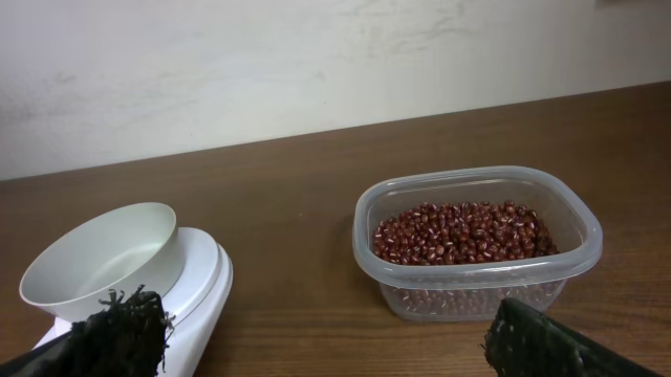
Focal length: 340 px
Looking at this photo's reflection in a mirror, which side of the picture is the smooth white plastic scale at (194,300) on, left or right?
=> Right.
Relative to the bean container at (444,293), is the camera's pointing error a leftward one?
=> Yes.
